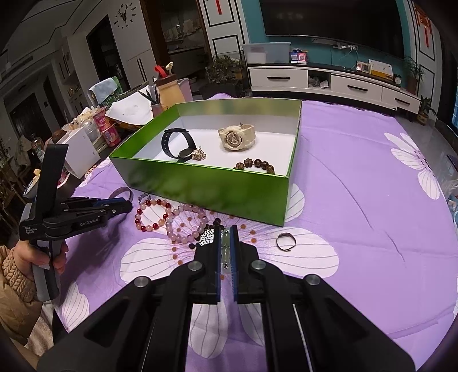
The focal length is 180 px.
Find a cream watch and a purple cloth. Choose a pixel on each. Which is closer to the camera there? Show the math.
Cream watch: pixel (236, 137), depth ≈ 29.0 cm
Purple cloth: pixel (369, 221), depth ≈ 16.0 cm
Depths: 16.0 < 29.0
Answer: purple cloth
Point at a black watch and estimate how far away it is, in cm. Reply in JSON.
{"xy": [185, 155], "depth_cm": 31.6}
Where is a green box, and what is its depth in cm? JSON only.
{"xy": [250, 194], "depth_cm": 16.8}
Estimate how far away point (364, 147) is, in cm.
25.5
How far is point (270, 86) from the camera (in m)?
1.585
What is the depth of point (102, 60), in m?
2.325
